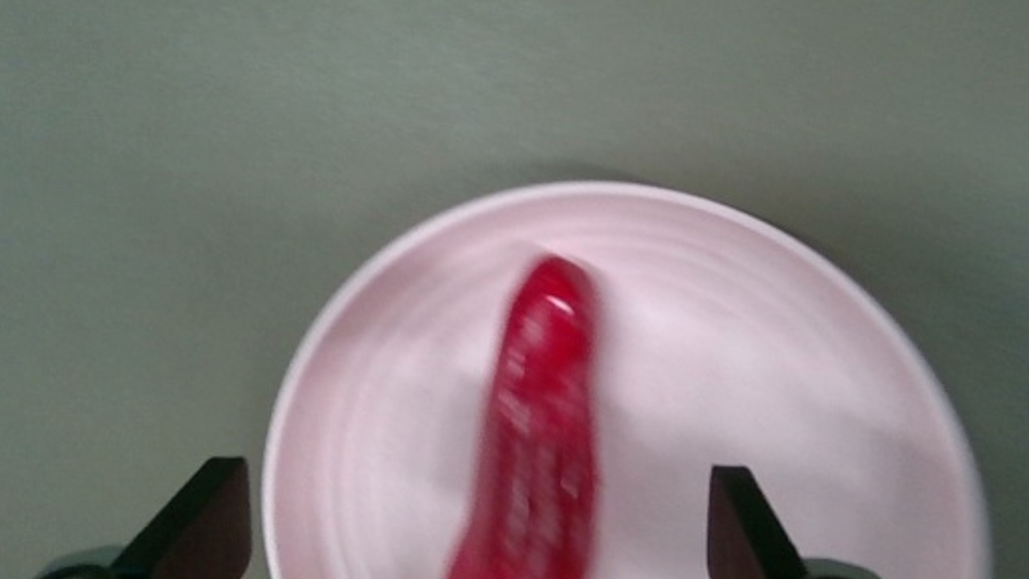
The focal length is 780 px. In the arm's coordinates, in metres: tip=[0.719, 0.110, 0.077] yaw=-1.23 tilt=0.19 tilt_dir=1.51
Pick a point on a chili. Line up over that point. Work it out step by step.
Chili: at (527, 497)
Where the gripper would land: (524, 436)
Gap right in the picture ≈ 0.000 m
Gap up in the picture ≈ -0.017 m
Picture right, in the arm's axes = (cos(yaw), sin(yaw)) = (cos(-1.23), sin(-1.23)) = (0.334, -0.942)
Picture up, in the arm's axes = (-sin(yaw), cos(yaw)) = (0.942, 0.334)
Move = gap right · picture right + gap up · picture up = 0.000 · (0.334, -0.942) + (-0.017) · (0.942, 0.334) = (-0.016, -0.006) m
Goal = tip + move = (0.719, 0.110) + (-0.016, -0.006) = (0.703, 0.104) m
Length of the move = √((-0.016)² + (-0.006)²) = 0.017 m
Lined up already (within 0.02 m)? 0.017 < 0.02, so yes
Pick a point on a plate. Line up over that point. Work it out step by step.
Plate: at (792, 387)
Where the gripper would land: (524, 436)
Gap right in the picture ≈ 0.073 m
Gap up in the picture ≈ 0.012 m
Picture right, in the arm's axes = (cos(yaw), sin(yaw)) = (cos(-1.23), sin(-1.23)) = (0.334, -0.942)
Picture up, in the arm's axes = (-sin(yaw), cos(yaw)) = (0.942, 0.334)
Move = gap right · picture right + gap up · picture up = 0.073 · (0.334, -0.942) + 0.012 · (0.942, 0.334) = (0.036, -0.065) m
Goal = tip + move = (0.719, 0.110) + (0.036, -0.065) = (0.755, 0.045) m
Length of the move = √(0.036² + (-0.065)²) = 0.074 m
Lined up already (within 0.02 m)? 0.074 ≥ 0.02, so no
